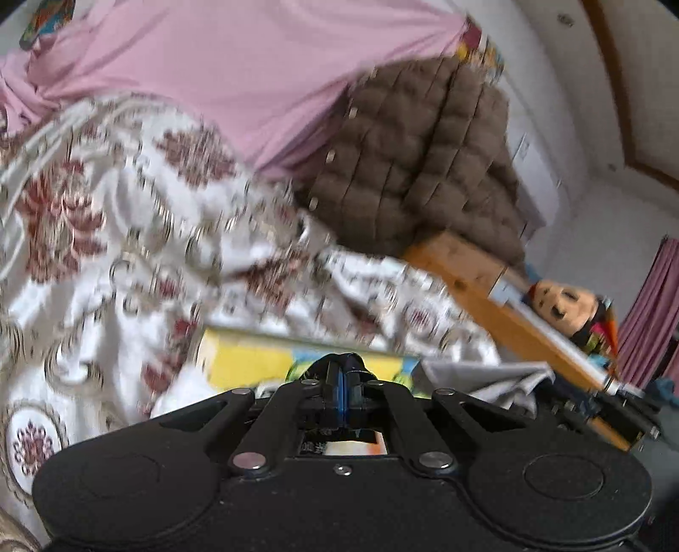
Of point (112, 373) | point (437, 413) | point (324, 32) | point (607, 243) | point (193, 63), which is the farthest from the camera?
point (607, 243)

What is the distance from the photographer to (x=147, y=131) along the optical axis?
43.1cm

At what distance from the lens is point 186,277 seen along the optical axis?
43.1 cm

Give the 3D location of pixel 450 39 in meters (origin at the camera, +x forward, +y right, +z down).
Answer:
(0.973, 0.455, -1.091)

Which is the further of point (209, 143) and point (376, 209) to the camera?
point (376, 209)

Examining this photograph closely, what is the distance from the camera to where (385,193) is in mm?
752

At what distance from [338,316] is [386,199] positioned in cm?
35.5

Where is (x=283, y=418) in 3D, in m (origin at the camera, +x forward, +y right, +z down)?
(0.080, -0.016, 0.033)

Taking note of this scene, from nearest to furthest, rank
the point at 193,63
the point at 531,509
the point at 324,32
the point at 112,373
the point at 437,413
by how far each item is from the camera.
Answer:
1. the point at 531,509
2. the point at 437,413
3. the point at 112,373
4. the point at 193,63
5. the point at 324,32

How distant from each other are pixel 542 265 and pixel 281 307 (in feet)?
8.713

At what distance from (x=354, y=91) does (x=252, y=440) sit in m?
0.997

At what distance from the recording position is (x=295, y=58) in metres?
0.772

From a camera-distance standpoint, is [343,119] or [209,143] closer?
[209,143]

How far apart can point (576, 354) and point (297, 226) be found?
593 mm

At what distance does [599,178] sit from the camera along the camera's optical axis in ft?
7.290

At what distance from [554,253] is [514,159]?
5.090 ft

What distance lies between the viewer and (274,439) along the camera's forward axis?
0.069 meters

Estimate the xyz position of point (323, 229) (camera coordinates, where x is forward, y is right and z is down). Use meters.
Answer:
(0.672, -0.043, -0.139)

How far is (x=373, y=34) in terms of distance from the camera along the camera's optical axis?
83.8cm

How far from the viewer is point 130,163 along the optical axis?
36.7 centimetres

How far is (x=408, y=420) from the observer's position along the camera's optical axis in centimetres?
7.8

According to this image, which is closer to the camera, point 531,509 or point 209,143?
point 531,509

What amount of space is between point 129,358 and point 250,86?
0.834 metres
